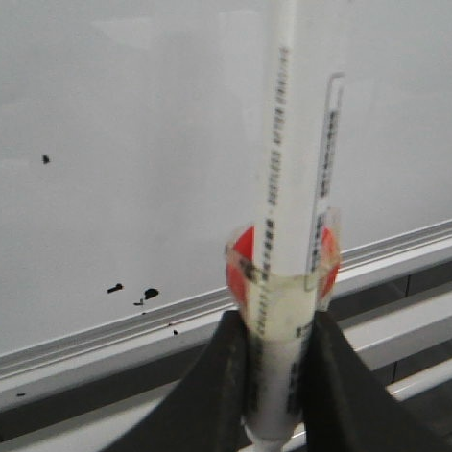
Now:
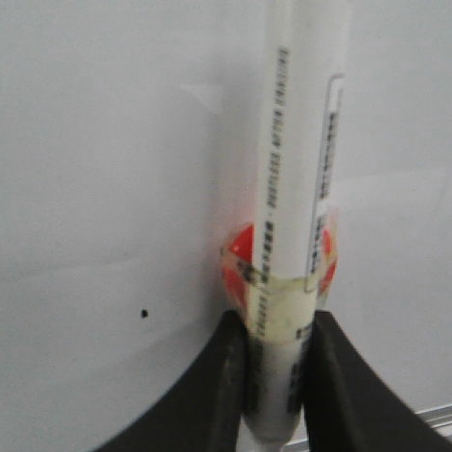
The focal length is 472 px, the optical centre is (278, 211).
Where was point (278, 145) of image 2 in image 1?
moved
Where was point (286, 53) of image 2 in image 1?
moved
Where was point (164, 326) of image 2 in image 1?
[73, 175]
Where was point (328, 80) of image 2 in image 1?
moved
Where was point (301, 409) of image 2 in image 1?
on the gripper
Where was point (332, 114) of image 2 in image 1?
moved
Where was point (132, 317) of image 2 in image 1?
[38, 165]
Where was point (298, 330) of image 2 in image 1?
moved
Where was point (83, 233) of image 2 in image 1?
out of view
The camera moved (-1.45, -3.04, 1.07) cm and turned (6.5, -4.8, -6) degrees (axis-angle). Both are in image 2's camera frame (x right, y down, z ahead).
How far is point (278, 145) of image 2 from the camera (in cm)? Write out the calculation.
Match in image 1: it moved, so can't triangulate
Depth: about 8.8 cm
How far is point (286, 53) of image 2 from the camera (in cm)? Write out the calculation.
Match in image 1: it moved, so can't triangulate
Depth: about 8.2 cm
